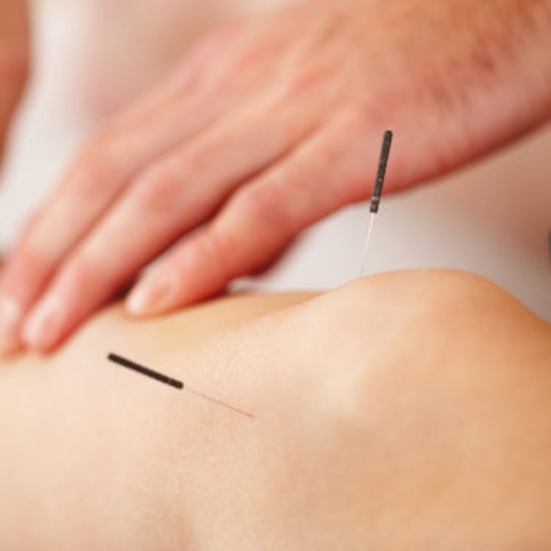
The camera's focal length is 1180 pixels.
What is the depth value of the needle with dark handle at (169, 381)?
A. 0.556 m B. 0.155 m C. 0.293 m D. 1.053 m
C

